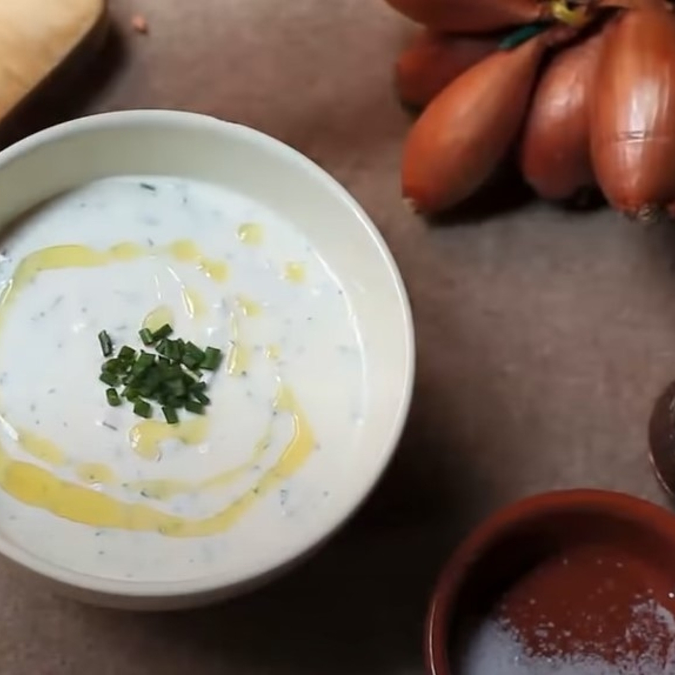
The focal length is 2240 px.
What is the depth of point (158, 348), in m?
0.700
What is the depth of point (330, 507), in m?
0.672
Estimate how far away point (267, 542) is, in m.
0.676
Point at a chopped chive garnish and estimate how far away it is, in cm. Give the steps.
Pixel: (158, 373)
Endpoints: (101, 369), (214, 369)
Span in the image = 214 - 101 = 113 px
Actual span ≈ 3.5 cm
Depth = focal length × actual span / span in the image = 2240 × 3.5 / 113 = 69.4 cm
